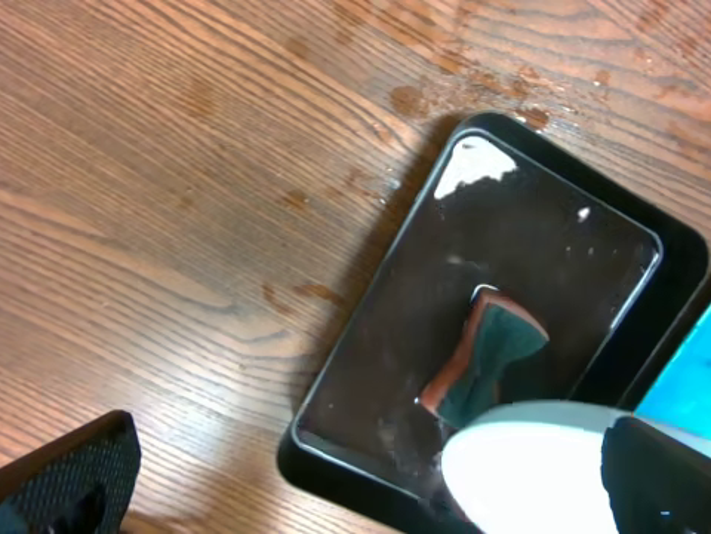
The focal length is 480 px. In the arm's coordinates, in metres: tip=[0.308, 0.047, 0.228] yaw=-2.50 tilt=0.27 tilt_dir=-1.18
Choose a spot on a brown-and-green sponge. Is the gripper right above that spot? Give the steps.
Brown-and-green sponge: at (489, 349)
Where the gripper would land: (346, 249)
Gap right in the picture ≈ 0.098 m
Gap up in the picture ≈ -0.066 m
Picture right, in the arm's axes = (cos(yaw), sin(yaw)) = (cos(-2.50), sin(-2.50)) = (-0.801, -0.598)
Picture up, in the arm's axes = (-sin(yaw), cos(yaw)) = (0.598, -0.801)
Move = gap right * picture right + gap up * picture up = 0.098 * (-0.801, -0.598) + (-0.066) * (0.598, -0.801) = (-0.118, -0.006) m
Goal = tip + move = (0.308, 0.047) + (-0.118, -0.006) = (0.190, 0.041) m
Length of the move = sqrt((-0.118)^2 + (-0.006)^2) = 0.118 m
Lined up (within 0.02 m)? 0.118 >= 0.02, so no
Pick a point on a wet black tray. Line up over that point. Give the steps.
Wet black tray: at (371, 373)
Where the gripper would land: (346, 249)
Gap right in the picture ≈ 0.017 m
Gap up in the picture ≈ -0.088 m
Picture right, in the arm's axes = (cos(yaw), sin(yaw)) = (cos(-2.50), sin(-2.50)) = (-0.801, -0.598)
Picture up, in the arm's axes = (-sin(yaw), cos(yaw)) = (0.598, -0.801)
Move = gap right * picture right + gap up * picture up = 0.017 * (-0.801, -0.598) + (-0.088) * (0.598, -0.801) = (-0.066, 0.060) m
Goal = tip + move = (0.308, 0.047) + (-0.066, 0.060) = (0.242, 0.107) m
Length of the move = sqrt((-0.066)^2 + 0.060^2) = 0.089 m
Already lined up (within 0.02 m)? 0.089 >= 0.02, so no
